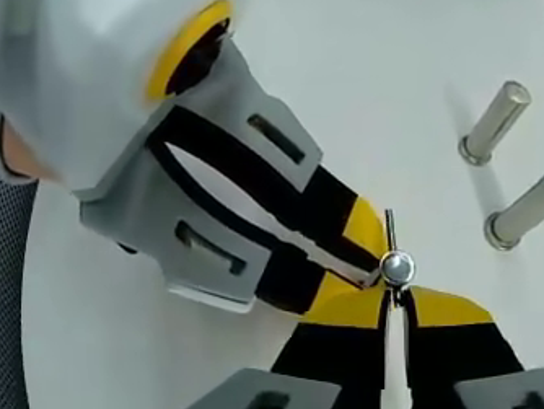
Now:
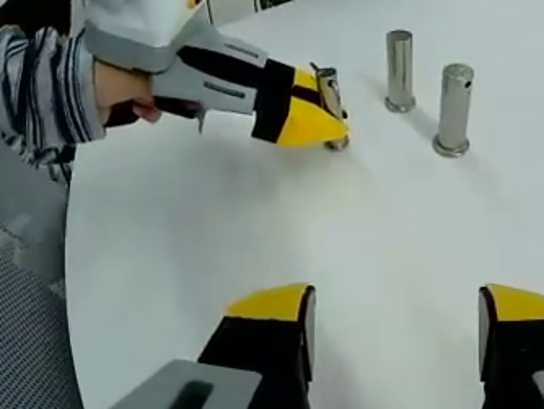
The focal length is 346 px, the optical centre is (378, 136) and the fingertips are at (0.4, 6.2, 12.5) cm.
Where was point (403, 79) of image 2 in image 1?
[494, 133]
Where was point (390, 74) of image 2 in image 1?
[484, 119]
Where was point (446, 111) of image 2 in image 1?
[522, 206]
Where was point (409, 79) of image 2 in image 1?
[499, 137]
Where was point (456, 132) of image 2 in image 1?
[516, 229]
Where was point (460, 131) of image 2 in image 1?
[520, 230]
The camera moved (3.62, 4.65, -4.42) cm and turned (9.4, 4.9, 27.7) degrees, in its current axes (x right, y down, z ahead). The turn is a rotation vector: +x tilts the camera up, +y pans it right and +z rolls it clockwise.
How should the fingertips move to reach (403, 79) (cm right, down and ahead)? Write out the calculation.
In image 1: (494, 133)
Lens distortion: small
With the camera's turn undone = (494, 133) rotated by (-9.4, -4.9, -27.7) degrees = (462, 142)
Parallax in y = 142 - 79 = 63 px
Pixels from centre = 142 - 136 = 6 px
Depth = (focal length · move down - pixels from centre · move ahead) / parallax = (346 · 4.65 - 6 · (-4.42)) / 63 = (1608.9 - (-26.52)) / 63 = 1635.42 / 63 = 26.0 cm
Right of the camera = (x - centre x) · depth / focal length = (403 - 378) · 26.0 / 346 = 1.9 cm
Down from the camera = (y - centre y) · depth / focal length = (79 - 136) · 26.0 / 346 = -4.3 cm
From the fingertips = (right, down, depth) - fingertips = (1.9, -4.3, 26.0) - (0.4, 6.2, 12.5) = (1.5, -10.5, 13.5) cm
Between the fingers? no
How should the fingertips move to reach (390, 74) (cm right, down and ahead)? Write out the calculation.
In image 1: (484, 119)
Lens distortion: small
With the camera's turn undone = (484, 119) rotated by (-9.4, -4.9, -27.7) degrees = (447, 134)
Parallax in y = 134 - 74 = 60 px
Pixels from centre = 134 - 136 = -2 px
Depth = (focal length · move down - pixels from centre · move ahead) / parallax = (346 · 4.65 - (-2) · (-4.42)) / 60 = (1608.9 - 8.84) / 60 = 1600.06 / 60 = 26.7 cm
Right of the camera = (x - centre x) · depth / focal length = (390 - 378) · 26.7 / 346 = 0.9 cm
Down from the camera = (y - centre y) · depth / focal length = (74 - 136) · 26.7 / 346 = -4.8 cm
From the fingertips = (right, down, depth) - fingertips = (0.9, -4.8, 26.7) - (0.4, 6.2, 12.5) = (0.5, -11.0, 14.2) cm
Between the fingers? no
